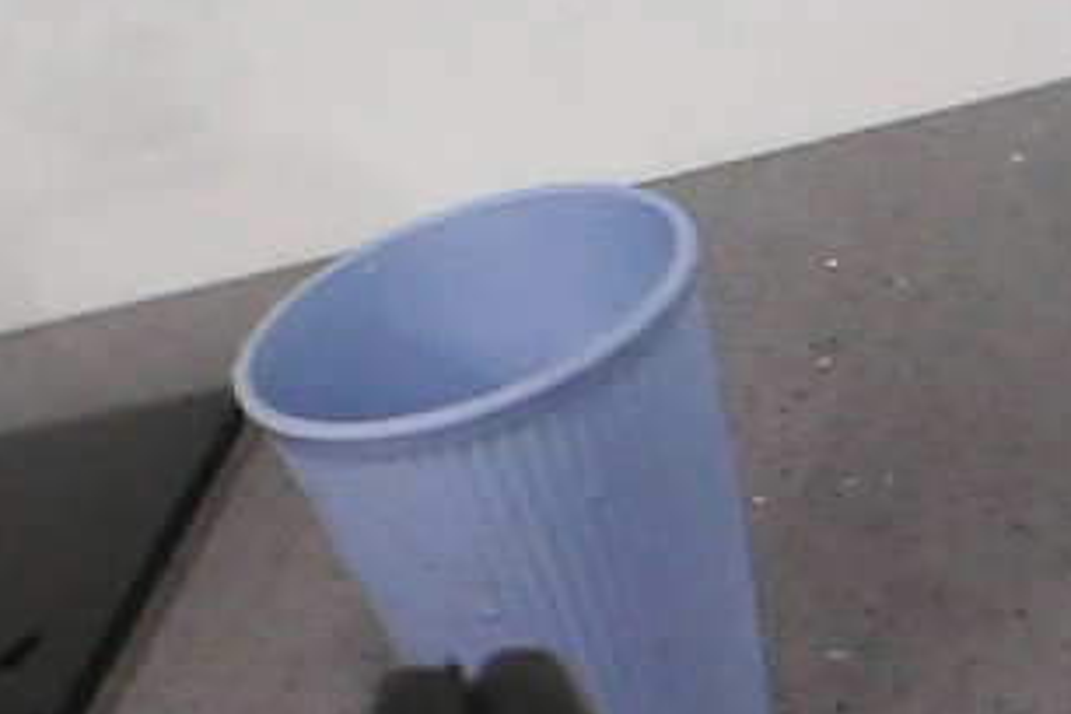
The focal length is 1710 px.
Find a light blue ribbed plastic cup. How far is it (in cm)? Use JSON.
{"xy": [530, 460], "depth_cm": 26.1}
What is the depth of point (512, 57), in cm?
58.3
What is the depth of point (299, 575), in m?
0.440
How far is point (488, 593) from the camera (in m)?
0.275
